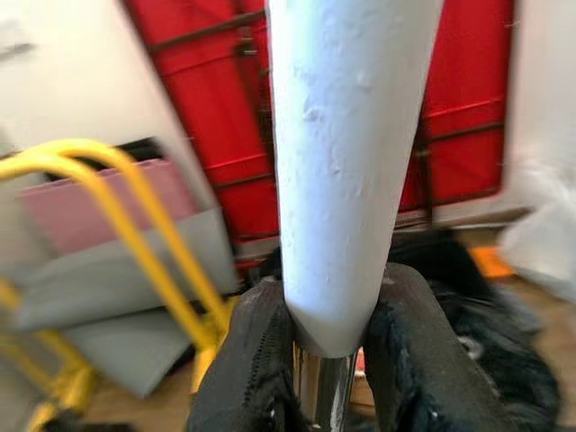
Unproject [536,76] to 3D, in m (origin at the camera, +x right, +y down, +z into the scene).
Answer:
(0.584, -0.319, 0.856)

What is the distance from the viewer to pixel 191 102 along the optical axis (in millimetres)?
910

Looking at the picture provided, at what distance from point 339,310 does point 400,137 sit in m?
0.04

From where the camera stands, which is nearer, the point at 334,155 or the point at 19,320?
the point at 334,155

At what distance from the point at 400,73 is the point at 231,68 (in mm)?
875

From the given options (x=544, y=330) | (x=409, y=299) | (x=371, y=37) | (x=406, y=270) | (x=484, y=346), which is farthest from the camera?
(x=544, y=330)

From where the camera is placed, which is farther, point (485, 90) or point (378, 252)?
point (485, 90)

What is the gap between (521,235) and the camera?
939 mm

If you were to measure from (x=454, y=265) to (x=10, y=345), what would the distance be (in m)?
1.17

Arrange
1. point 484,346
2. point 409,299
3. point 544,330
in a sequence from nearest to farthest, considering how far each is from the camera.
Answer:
point 409,299
point 484,346
point 544,330

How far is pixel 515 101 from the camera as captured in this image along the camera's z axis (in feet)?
2.89

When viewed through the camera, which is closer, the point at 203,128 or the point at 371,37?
the point at 371,37

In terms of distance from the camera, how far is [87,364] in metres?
1.11

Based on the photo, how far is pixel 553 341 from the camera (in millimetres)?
858

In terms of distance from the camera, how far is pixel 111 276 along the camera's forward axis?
955mm

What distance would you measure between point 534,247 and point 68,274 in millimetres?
1215

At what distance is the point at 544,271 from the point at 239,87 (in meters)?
0.88

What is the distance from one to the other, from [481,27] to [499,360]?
684 millimetres

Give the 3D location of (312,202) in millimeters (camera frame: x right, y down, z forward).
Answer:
(4, -2, 63)

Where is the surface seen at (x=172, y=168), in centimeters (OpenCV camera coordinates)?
(-33.9, -12.6, 105.5)

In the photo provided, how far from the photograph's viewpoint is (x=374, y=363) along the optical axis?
76mm

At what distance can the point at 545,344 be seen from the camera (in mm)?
856

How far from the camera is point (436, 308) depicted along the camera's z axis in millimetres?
98
